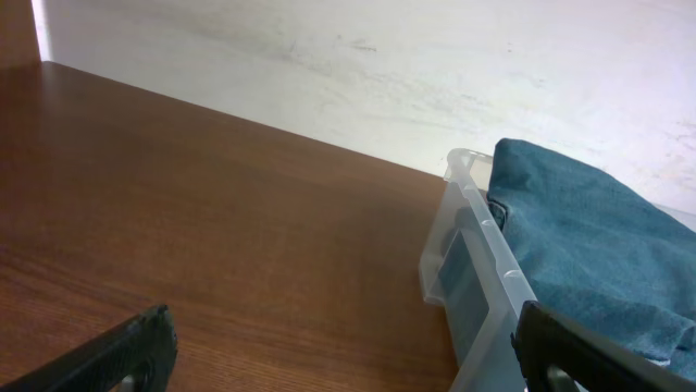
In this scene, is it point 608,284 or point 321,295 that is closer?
point 608,284

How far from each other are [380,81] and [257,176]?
0.255 m

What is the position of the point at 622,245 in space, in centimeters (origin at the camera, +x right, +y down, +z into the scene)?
(22.8, 4.1, 29.1)

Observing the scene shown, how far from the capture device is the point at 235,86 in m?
0.597

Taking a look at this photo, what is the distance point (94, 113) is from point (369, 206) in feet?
1.354

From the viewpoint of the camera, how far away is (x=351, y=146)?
0.630 meters

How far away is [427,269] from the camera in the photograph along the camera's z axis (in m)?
0.381

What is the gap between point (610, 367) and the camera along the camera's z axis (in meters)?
0.062

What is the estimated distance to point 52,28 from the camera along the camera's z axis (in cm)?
58.0

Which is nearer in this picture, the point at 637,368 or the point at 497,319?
the point at 637,368

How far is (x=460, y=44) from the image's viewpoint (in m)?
0.532

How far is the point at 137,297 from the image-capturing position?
277 millimetres

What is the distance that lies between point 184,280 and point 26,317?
102mm

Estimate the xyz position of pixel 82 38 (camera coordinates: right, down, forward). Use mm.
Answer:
(-445, -264, 583)

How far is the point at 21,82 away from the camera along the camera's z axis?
1.696 ft

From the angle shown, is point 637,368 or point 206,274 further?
point 206,274

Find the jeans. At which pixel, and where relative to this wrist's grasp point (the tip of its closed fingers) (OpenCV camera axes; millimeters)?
(587, 250), offset (190, 9, 181)

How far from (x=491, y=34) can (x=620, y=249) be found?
369mm
